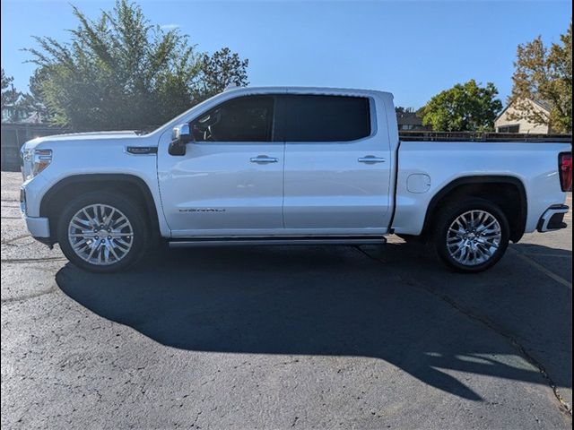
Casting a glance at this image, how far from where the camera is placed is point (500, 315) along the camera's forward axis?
4.07m

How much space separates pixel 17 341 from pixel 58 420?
3.83 feet

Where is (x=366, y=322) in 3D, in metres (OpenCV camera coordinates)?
(0.70, 0.95, 3.79)

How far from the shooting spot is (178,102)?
59.7 feet

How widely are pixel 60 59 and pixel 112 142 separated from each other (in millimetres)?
15583

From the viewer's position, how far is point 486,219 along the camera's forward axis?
5098 millimetres

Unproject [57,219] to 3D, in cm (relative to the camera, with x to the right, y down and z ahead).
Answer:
(-256, 5, 480)

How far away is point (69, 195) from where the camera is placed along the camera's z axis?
4.82 metres

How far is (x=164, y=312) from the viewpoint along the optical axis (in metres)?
3.91

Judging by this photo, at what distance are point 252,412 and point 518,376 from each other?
190 cm

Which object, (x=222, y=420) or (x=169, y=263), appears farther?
(x=169, y=263)

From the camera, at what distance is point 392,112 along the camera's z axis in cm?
504

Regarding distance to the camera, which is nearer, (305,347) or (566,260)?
(305,347)

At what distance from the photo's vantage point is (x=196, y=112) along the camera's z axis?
4.80 meters

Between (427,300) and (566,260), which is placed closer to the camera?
(427,300)

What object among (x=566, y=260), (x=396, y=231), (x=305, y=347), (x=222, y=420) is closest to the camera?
(x=222, y=420)

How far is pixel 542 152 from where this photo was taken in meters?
5.02

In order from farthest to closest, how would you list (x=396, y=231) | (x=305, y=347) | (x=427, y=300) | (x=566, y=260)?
(x=566, y=260), (x=396, y=231), (x=427, y=300), (x=305, y=347)

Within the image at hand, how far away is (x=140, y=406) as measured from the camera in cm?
260

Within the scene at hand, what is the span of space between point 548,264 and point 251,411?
503 cm

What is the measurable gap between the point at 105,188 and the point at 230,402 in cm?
310

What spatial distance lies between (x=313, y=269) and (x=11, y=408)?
336 centimetres

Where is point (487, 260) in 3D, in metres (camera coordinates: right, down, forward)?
(2.41, 0.55, 5.18)
